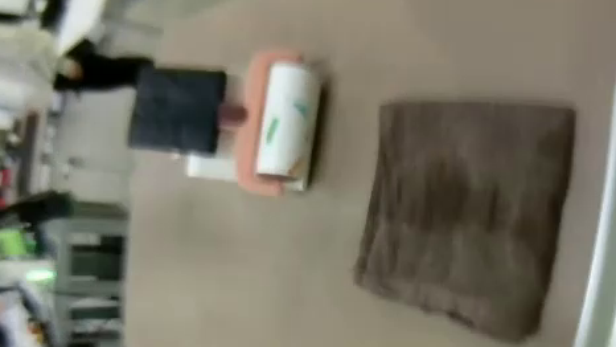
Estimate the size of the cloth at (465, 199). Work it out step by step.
Actual size ~ 15.8 cm
Endpoints: (447, 316), (482, 101)
Size in the image = sqrt((482 - 447)**2 + (316 - 101)**2) = 218 px
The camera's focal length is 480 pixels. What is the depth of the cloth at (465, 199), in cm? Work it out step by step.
Depth = focal length * actual size / size in the image = 480 * 15.8 / 218 = 34.8 cm
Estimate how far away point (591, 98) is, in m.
0.289
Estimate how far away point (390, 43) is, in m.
0.402
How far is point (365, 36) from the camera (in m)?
0.422
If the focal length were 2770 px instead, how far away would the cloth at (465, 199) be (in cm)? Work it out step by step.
Depth = focal length * actual size / size in the image = 2770 * 15.8 / 218 = 200.8 cm
